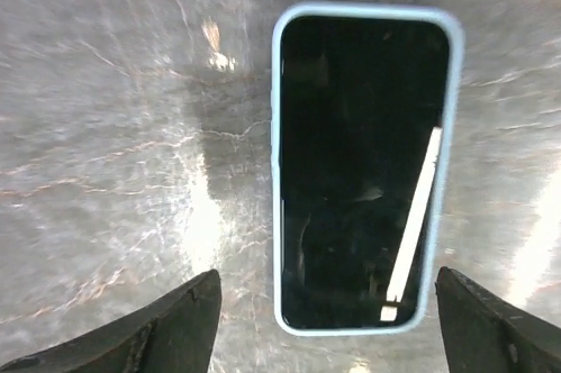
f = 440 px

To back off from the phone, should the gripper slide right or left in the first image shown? left
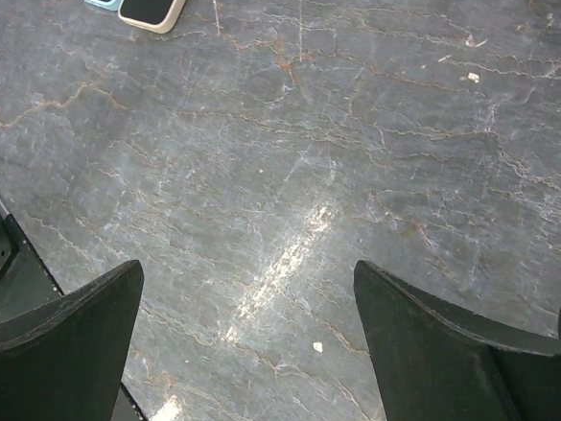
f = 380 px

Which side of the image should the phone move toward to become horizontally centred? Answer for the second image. right
